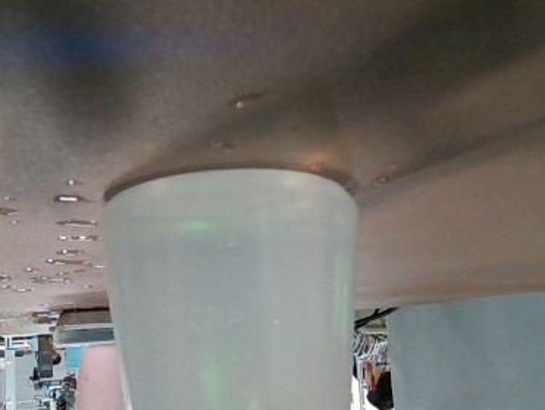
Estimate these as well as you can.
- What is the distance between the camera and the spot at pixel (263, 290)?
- 12.7 cm.
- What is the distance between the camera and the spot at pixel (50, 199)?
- 14.6 cm.
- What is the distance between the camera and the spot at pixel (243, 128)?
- 10.8 cm.
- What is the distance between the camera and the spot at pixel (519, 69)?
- 9.2 cm.
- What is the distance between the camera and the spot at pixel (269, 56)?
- 8.1 cm.
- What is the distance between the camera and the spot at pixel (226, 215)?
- 12.8 cm.
